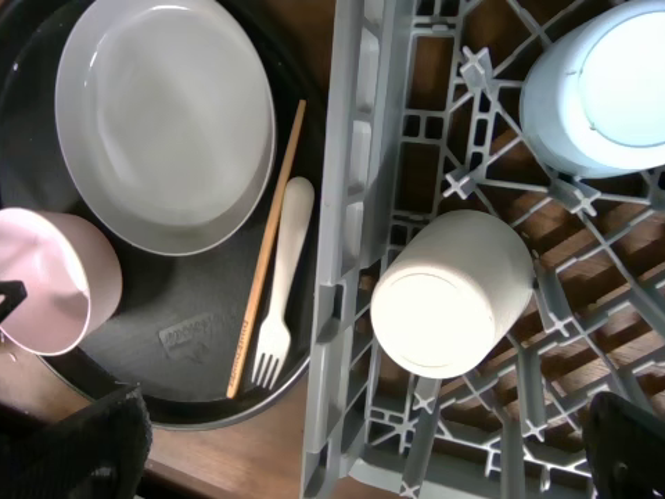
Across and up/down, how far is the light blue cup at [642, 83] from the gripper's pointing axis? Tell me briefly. Go 0.095 m right and 0.059 m up.
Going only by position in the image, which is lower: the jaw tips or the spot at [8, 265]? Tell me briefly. The jaw tips are lower in the image.
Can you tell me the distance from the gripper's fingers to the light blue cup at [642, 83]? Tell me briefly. About 0.144 m.
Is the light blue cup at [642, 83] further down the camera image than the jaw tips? No.
